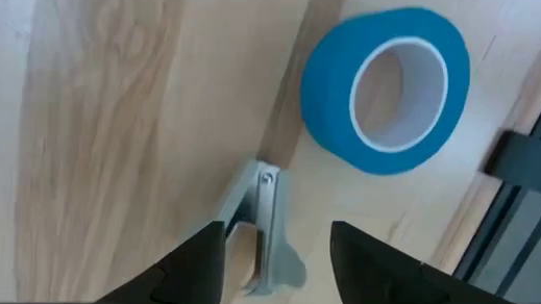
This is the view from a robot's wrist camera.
**How far into the scene is the tape roll, counting from the camera? Use mm. A rough figure will do. Spell it out.**
One hundred eighteen millimetres.

**Please work out how wide the tape roll is. Use mm. A rough figure will do. Spell it out.**
Sixty-four millimetres.

